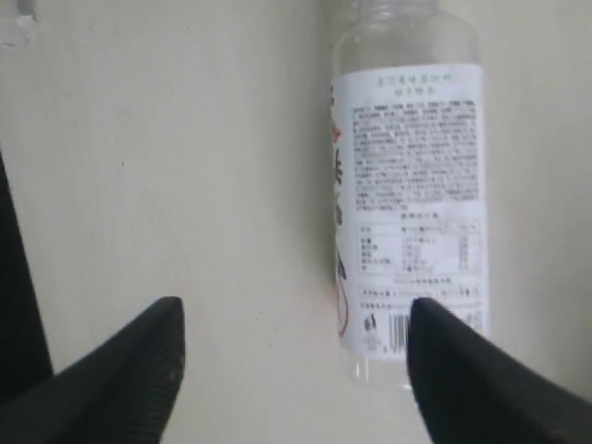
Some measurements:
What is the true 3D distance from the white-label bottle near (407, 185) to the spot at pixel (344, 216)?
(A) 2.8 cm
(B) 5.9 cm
A
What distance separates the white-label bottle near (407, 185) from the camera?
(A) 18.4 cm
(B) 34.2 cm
A
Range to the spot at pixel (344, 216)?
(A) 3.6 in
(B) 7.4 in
B
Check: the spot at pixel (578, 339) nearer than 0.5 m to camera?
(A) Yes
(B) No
A
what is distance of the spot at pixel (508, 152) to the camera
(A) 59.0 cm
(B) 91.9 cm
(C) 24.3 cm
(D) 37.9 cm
C
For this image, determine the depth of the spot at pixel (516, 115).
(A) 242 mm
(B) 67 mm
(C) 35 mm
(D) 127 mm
A
